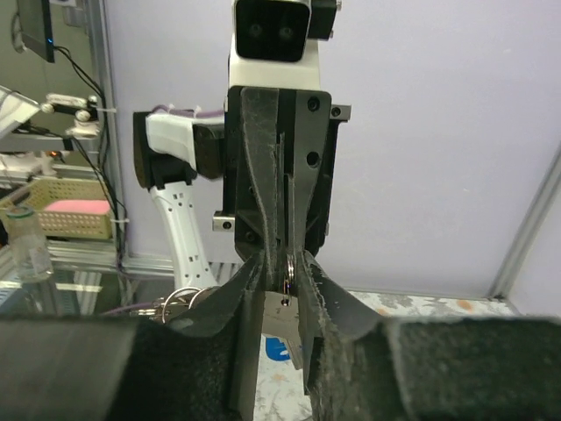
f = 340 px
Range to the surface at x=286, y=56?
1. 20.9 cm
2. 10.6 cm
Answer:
1
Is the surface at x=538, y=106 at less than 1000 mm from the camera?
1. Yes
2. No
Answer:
1
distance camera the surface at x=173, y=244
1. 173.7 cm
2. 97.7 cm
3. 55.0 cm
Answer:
3
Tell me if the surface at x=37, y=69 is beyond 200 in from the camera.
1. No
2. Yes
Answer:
1
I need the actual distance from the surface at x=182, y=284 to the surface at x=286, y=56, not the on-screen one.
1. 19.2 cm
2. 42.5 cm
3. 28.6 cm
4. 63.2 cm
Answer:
2
